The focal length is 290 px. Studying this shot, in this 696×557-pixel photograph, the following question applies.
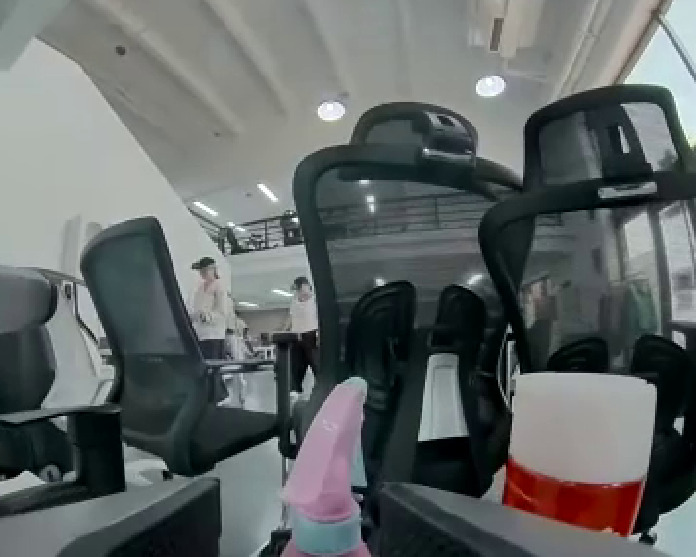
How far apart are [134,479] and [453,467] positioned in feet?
4.20

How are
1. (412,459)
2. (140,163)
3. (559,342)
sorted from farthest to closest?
1. (140,163)
2. (559,342)
3. (412,459)

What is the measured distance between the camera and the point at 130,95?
4178 mm

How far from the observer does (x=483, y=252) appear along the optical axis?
582mm

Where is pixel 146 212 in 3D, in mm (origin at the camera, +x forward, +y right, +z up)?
(3076, -2349, 883)

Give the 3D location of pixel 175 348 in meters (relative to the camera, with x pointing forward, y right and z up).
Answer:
(0.624, -0.416, -0.158)

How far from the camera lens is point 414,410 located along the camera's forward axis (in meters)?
0.49

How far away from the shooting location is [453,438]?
0.48 metres

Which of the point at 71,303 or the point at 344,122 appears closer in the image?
the point at 71,303

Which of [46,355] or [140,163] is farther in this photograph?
[140,163]

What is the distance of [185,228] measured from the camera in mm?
3764

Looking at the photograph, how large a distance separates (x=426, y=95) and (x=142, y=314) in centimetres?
563.8

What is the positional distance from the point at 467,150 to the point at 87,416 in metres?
0.64

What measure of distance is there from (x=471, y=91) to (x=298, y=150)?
10.457ft

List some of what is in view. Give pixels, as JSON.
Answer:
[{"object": "white cap", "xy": [579, 455]}]

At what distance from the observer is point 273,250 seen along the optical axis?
5892 mm

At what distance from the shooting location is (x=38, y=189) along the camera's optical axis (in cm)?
179.8

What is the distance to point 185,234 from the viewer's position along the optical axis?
3733 millimetres
